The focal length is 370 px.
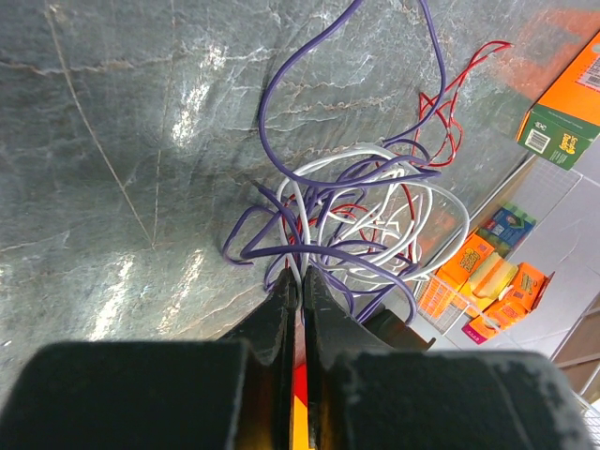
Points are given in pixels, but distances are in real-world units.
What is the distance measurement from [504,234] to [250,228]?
2.026 feet

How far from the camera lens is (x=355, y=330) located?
8.5 centimetres

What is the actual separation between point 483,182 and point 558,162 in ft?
0.270

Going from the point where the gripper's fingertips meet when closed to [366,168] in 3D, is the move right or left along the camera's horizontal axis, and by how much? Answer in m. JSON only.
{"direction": "right", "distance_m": 0.033}

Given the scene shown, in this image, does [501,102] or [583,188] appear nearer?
[501,102]

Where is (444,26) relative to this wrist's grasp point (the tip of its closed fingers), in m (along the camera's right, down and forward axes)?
(0.064, -0.108, 0.013)

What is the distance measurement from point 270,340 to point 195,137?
61 millimetres

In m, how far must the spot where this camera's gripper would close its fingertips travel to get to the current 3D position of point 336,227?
0.069

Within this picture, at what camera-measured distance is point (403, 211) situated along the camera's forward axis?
0.951 ft

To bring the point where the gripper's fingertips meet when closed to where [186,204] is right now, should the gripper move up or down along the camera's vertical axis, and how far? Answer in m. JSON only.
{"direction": "up", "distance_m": 0.026}

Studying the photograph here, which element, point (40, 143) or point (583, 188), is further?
point (583, 188)

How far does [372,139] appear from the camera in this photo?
0.590 feet

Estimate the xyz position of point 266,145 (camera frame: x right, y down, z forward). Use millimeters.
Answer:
(-13, -27, 123)

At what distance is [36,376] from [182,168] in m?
0.082

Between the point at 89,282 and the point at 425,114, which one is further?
the point at 425,114

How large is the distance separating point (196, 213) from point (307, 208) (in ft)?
0.180

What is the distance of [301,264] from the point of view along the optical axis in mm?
134

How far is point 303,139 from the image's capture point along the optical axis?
0.140 meters

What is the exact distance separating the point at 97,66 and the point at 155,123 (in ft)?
0.063

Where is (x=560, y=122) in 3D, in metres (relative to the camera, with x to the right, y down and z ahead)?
(0.265, -0.108, 0.379)

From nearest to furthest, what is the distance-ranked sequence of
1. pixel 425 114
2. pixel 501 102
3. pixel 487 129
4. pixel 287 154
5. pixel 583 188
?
pixel 287 154 → pixel 425 114 → pixel 501 102 → pixel 487 129 → pixel 583 188

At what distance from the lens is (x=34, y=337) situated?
10.6cm

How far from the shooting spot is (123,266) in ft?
0.377

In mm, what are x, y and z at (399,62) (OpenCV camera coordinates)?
(40, -69, 154)

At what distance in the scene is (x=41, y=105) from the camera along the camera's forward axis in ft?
0.236

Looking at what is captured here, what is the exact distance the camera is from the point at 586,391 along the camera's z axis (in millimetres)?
459

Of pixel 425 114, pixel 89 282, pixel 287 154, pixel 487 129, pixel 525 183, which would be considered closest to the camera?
pixel 89 282
